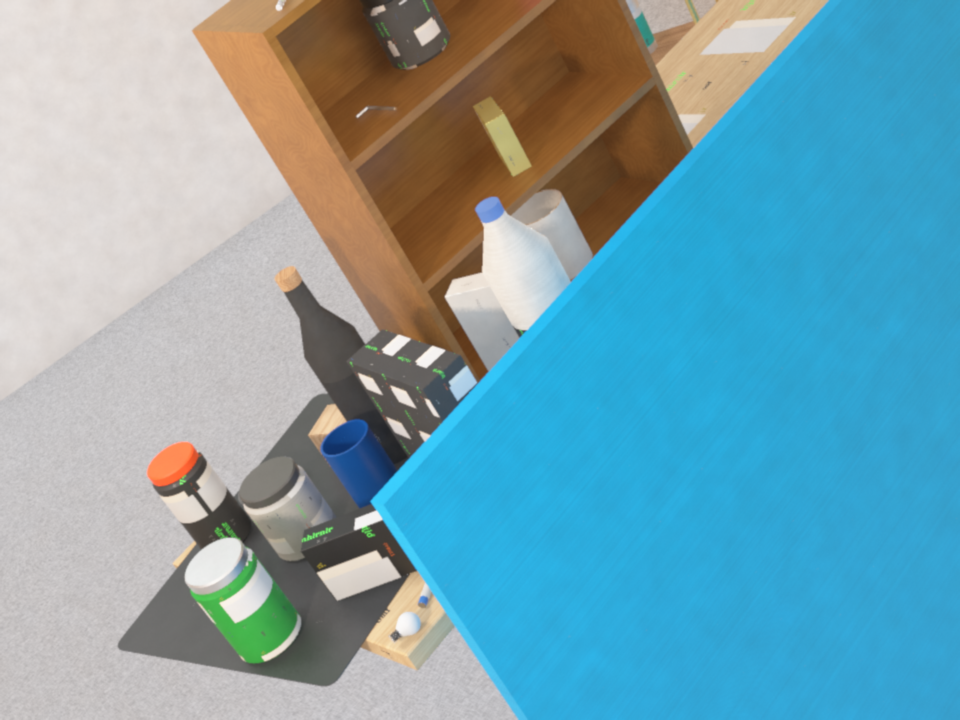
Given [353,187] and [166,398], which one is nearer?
[353,187]

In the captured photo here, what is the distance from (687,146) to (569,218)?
197mm

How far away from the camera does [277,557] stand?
205.1 cm

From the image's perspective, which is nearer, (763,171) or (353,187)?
(763,171)

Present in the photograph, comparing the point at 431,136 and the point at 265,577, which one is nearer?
the point at 265,577

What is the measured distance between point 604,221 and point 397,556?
68.2cm

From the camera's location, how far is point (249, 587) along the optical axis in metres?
1.836

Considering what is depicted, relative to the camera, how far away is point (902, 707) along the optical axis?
211.0 centimetres

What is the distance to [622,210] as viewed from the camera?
2.321 metres

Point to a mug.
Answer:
(358, 460)

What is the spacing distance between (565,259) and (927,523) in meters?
0.607

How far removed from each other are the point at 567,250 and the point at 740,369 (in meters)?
0.473

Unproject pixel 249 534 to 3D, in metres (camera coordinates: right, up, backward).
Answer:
(-0.310, -0.235, -2.125)

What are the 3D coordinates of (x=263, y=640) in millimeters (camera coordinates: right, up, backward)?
(-256, -331, -1865)

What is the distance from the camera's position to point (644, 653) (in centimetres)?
174.9

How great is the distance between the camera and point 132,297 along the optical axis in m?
5.357

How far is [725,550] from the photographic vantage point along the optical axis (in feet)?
5.983

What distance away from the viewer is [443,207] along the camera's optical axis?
214.8cm
